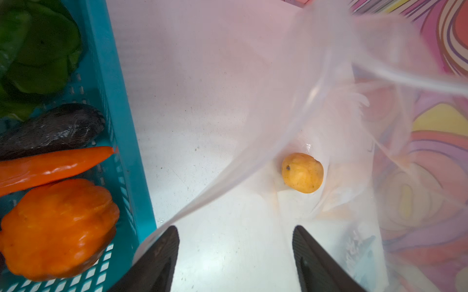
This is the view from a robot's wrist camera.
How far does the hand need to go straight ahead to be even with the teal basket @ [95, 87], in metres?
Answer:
0.15
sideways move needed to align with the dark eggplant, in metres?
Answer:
left 0.16
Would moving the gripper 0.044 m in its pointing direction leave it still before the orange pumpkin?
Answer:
No.
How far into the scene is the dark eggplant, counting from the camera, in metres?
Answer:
0.16
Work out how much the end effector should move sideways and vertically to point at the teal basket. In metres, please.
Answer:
left 0.17; up 0.05
